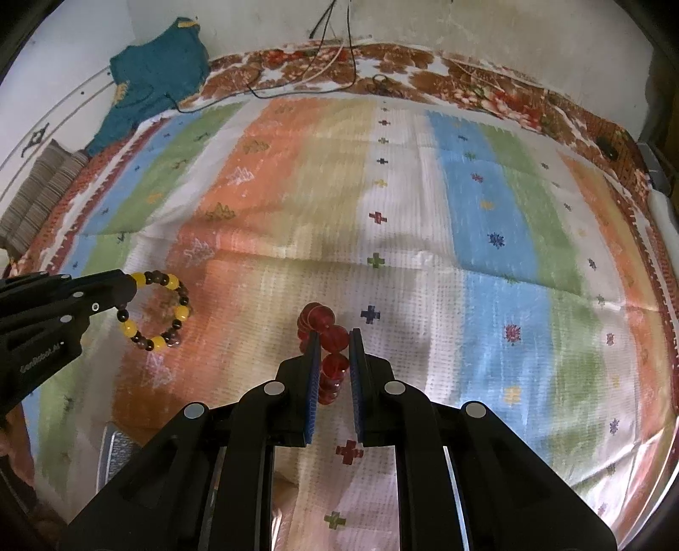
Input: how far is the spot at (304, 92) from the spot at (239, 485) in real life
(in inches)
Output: Approx. 24.5 in.
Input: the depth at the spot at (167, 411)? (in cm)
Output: Approx. 17.6 cm.
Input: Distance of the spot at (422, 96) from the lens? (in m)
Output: Approx. 0.465 m.
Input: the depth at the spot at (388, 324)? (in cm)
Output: Approx. 21.4 cm.
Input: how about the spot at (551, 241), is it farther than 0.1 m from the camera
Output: Yes.
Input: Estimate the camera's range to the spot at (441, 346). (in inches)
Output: Approx. 8.0 in.
